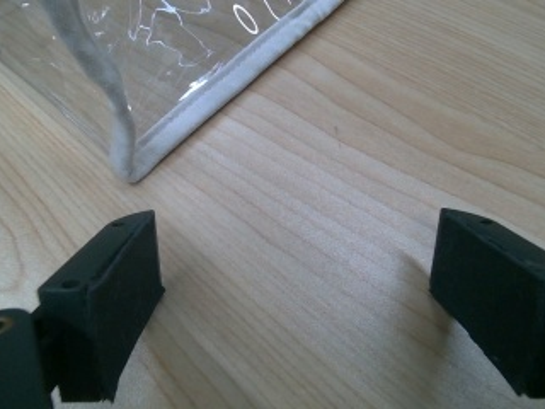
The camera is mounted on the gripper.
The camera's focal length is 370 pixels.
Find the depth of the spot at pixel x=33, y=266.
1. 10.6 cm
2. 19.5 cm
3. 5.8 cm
1
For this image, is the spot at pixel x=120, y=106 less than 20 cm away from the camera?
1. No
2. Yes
2
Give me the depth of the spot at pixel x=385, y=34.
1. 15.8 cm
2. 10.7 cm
1
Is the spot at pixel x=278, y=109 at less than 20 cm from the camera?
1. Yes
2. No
1
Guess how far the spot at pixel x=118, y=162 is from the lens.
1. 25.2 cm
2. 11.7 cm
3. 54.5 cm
2
